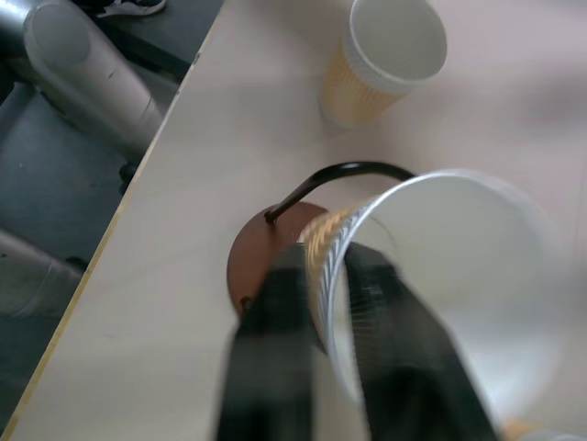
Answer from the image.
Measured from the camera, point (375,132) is 31 cm away.
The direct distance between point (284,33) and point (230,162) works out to 13 cm.
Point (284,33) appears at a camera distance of 31 cm.
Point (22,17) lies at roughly 32 cm from the camera.
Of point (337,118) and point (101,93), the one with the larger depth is point (101,93).
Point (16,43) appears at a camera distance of 33 cm.
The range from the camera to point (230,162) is 27 cm.
